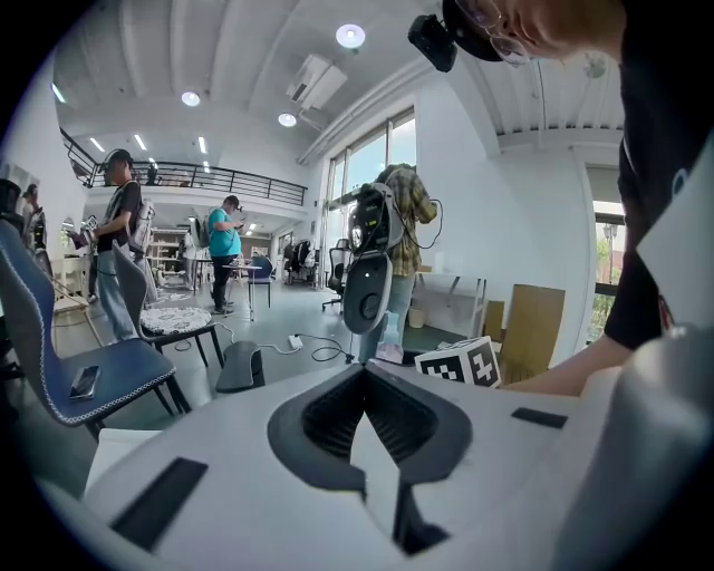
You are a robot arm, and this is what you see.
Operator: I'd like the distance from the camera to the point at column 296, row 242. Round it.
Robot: 208 inches, roughly.
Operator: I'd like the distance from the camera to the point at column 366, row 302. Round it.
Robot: 38 inches, roughly.
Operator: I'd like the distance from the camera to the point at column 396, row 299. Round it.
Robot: 38 inches, roughly.
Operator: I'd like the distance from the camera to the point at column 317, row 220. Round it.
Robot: 183 inches, roughly.
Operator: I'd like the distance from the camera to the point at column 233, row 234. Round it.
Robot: 71 inches, roughly.
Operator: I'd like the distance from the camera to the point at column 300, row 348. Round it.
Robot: 53 inches, roughly.
